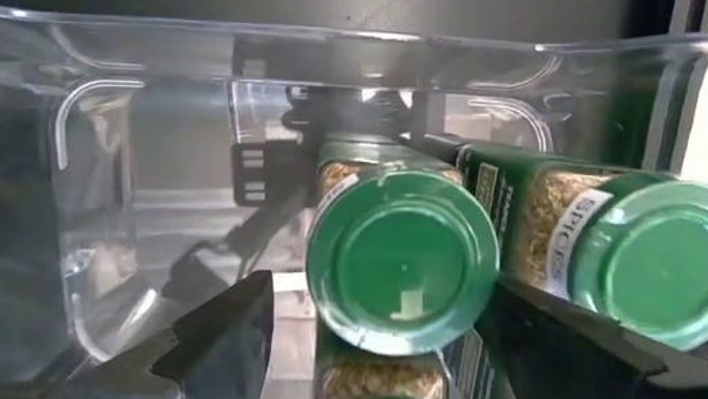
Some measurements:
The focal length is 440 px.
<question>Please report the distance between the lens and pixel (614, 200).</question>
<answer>About 0.101 m.</answer>
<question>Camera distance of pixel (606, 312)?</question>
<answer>About 0.103 m.</answer>
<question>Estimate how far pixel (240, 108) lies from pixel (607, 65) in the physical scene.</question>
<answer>About 0.173 m.</answer>
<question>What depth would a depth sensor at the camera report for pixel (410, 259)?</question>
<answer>About 0.093 m.</answer>
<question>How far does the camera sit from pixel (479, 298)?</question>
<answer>About 0.098 m.</answer>
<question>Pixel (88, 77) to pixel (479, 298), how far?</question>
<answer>About 0.191 m.</answer>
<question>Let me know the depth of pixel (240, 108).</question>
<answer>About 0.199 m.</answer>
